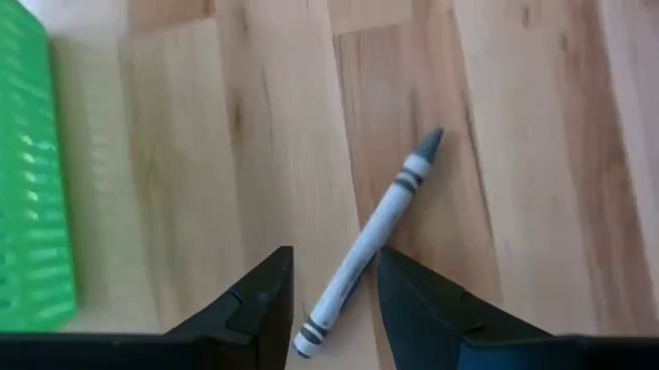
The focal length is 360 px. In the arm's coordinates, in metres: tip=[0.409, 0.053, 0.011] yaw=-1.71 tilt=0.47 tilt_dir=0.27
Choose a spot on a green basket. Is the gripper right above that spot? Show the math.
Green basket: pixel (12, 291)
Where the gripper would land: (344, 261)
Gap right in the picture ≈ -0.105 m
Gap up in the picture ≈ -0.010 m
Picture right, in the arm's axes = (cos(yaw), sin(yaw)) = (cos(-1.71), sin(-1.71)) = (-0.139, -0.990)
Picture up, in the arm's axes = (-sin(yaw), cos(yaw)) = (0.990, -0.139)
Move = gap right · picture right + gap up · picture up = -0.105 · (-0.139, -0.990) + (-0.010) · (0.990, -0.139) = (0.005, 0.105) m
Goal = tip + move = (0.409, 0.053) + (0.005, 0.105) = (0.414, 0.158) m
Distance to move = √(0.005² + 0.105²) = 0.105 m
Lined up (within 0.02 m)? 0.105 ≥ 0.02, so no
